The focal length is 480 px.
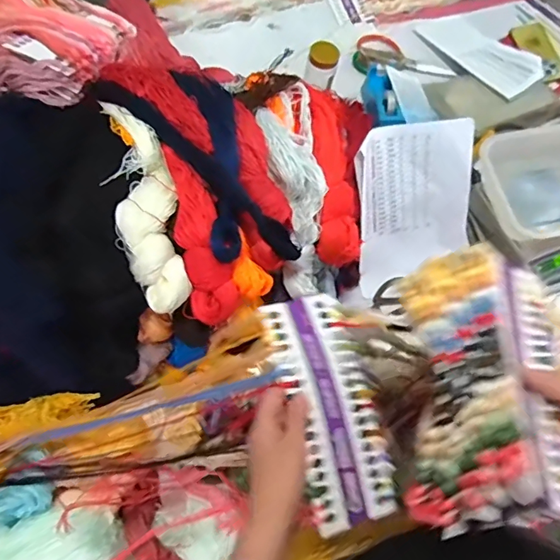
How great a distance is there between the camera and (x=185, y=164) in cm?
66.4

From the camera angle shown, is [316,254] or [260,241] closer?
[260,241]

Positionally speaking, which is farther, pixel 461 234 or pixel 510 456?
pixel 461 234

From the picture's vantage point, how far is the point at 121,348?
0.697m

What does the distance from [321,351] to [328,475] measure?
12.6 centimetres

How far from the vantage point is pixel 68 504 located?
0.641 meters

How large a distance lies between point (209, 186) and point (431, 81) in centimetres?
69.2

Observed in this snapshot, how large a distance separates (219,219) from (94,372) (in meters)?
0.283

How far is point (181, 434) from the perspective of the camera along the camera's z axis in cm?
74.7

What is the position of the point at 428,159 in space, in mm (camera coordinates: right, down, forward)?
(256, -208, 825)

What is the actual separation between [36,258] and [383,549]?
488mm

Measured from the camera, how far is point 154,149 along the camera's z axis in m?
0.680

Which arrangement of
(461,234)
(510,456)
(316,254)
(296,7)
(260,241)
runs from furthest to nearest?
(296,7) → (461,234) → (316,254) → (260,241) → (510,456)

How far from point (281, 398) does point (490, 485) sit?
0.658ft

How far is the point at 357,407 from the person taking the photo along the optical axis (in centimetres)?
50.6

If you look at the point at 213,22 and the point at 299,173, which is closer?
the point at 299,173

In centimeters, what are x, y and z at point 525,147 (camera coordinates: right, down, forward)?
(46.9, -25.3, 91.4)

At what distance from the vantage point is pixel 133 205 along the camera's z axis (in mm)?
629

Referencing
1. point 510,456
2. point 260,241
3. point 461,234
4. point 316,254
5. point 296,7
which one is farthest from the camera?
point 296,7

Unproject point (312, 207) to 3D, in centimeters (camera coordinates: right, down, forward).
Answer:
(4.8, -10.7, 70.8)

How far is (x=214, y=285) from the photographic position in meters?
0.652

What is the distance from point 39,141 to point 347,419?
1.881 ft

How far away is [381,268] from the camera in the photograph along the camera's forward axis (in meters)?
1.018
